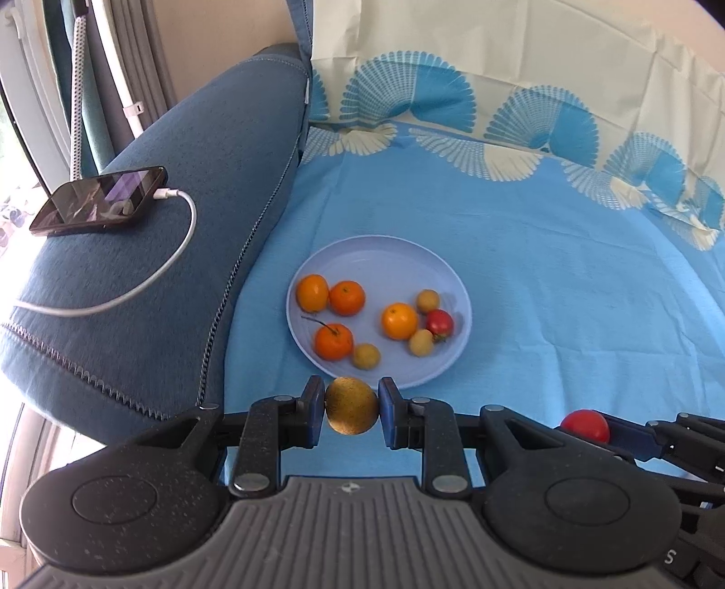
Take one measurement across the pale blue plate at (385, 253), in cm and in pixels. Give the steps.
True span ≈ 20.0 cm
Edges: (289, 289), (470, 332)
Apparent span = √((470 − 289)² + (332 − 289)²) = 186 px
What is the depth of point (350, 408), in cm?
12.9
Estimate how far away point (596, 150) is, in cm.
53.9
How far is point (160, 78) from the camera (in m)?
0.681
